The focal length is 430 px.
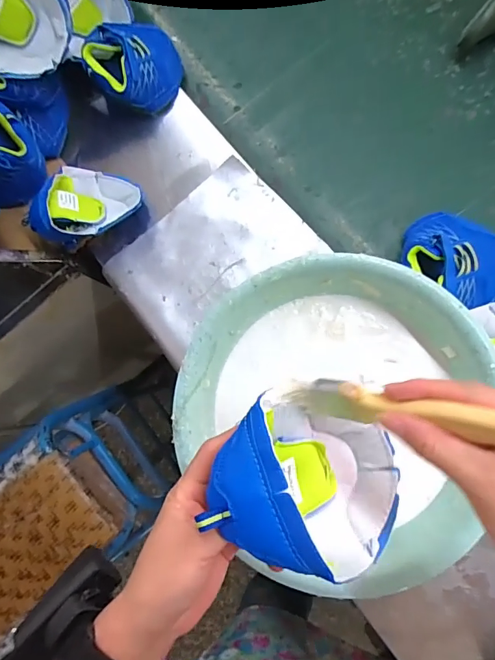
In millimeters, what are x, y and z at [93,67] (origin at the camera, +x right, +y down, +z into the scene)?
(-198, -336, 550)

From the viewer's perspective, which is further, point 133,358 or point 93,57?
point 133,358

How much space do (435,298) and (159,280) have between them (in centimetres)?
33.5

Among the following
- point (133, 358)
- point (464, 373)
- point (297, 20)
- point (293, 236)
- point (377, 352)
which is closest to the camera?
point (464, 373)

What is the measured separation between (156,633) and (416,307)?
1.165ft

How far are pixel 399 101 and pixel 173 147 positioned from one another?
1.016ft

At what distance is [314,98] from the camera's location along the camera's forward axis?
0.60m

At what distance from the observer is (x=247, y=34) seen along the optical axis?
643mm

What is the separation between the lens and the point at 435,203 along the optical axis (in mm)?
553

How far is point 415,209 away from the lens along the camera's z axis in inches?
21.91

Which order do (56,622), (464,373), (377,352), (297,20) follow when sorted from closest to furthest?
(56,622)
(464,373)
(377,352)
(297,20)

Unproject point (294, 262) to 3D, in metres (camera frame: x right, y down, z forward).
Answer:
(0.047, -0.068, 0.430)

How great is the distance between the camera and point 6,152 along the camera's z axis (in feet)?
1.78

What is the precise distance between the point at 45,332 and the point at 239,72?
0.51 metres

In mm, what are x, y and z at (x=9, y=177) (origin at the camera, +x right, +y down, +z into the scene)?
(-314, -202, 567)

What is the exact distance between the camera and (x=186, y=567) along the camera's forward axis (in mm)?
273

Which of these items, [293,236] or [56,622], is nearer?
[56,622]

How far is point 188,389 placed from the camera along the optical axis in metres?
0.43

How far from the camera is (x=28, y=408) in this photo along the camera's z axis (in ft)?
2.95

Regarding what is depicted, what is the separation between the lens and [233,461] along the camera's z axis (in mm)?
275

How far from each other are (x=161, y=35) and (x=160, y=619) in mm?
679

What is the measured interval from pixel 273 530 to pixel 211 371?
223 millimetres
